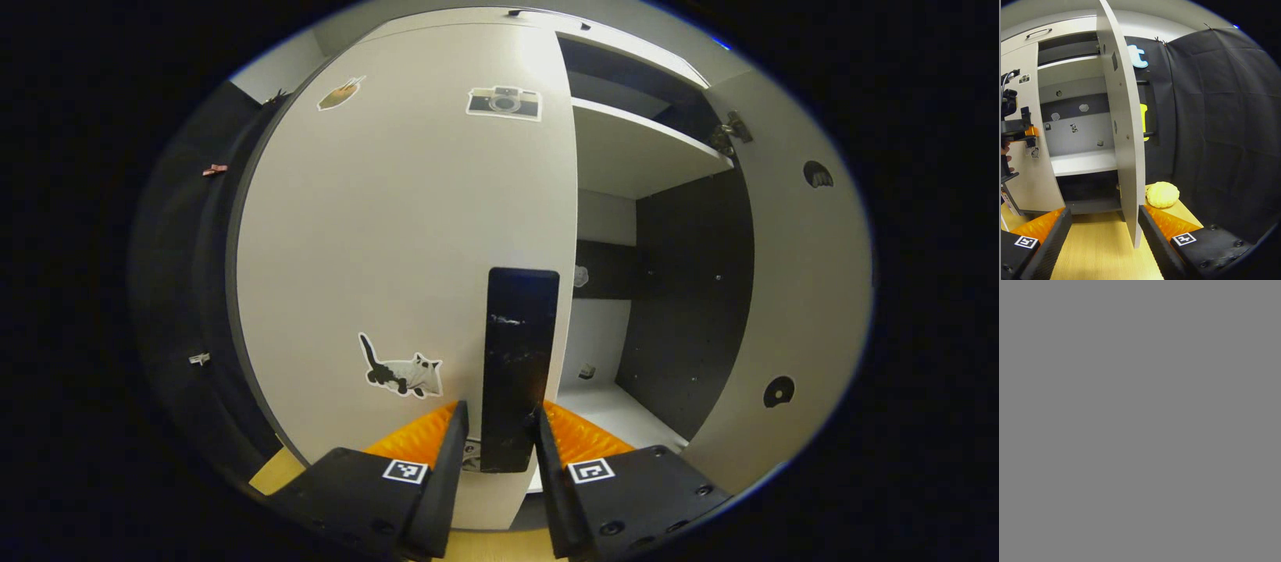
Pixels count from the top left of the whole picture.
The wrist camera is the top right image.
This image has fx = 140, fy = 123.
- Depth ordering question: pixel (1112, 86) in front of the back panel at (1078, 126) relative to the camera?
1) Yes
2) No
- 1) Yes
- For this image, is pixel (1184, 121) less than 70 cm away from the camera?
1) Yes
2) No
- 2) No
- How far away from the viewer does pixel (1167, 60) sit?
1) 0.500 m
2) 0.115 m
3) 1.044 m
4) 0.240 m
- 3) 1.044 m
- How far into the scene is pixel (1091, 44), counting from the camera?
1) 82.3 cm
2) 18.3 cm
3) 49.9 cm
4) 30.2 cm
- 3) 49.9 cm
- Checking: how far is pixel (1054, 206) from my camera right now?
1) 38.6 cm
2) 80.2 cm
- 1) 38.6 cm
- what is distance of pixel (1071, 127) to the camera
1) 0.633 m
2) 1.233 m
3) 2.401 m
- 1) 0.633 m
